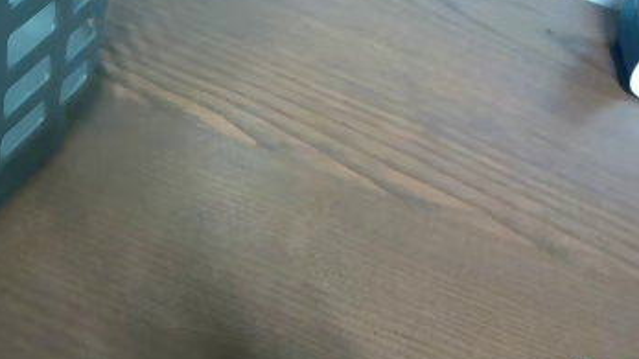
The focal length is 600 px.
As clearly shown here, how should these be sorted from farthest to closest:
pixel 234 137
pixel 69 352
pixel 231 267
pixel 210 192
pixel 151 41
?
pixel 151 41 → pixel 234 137 → pixel 210 192 → pixel 231 267 → pixel 69 352

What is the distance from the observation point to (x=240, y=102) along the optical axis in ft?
1.112

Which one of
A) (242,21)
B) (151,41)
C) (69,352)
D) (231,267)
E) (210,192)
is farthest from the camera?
(242,21)

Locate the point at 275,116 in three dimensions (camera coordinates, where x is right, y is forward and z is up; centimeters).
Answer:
(-2.6, 34.0, 3.5)

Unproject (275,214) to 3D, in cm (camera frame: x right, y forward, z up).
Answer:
(-2.2, 29.3, -1.7)

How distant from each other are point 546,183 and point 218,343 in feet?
0.771

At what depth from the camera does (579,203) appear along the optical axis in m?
0.376

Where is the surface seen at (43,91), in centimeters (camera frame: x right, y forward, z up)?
(-10.2, 21.2, 3.3)

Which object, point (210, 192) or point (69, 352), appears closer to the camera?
point (69, 352)

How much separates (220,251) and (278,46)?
16.8 centimetres

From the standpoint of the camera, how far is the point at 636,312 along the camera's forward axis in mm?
330

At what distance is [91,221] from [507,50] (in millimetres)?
350

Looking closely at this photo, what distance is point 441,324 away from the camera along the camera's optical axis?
28.1 cm

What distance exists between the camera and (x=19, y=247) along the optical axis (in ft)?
0.774

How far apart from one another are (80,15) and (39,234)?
9.5 cm

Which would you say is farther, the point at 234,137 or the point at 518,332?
the point at 234,137

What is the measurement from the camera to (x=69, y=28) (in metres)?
0.205

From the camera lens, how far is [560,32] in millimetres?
529

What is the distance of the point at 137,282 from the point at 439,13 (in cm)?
34.1

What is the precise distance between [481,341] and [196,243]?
13.9 centimetres

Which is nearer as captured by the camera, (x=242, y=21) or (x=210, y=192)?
(x=210, y=192)

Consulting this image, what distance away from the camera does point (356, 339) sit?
261 millimetres

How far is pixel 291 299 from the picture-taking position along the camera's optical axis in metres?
0.264
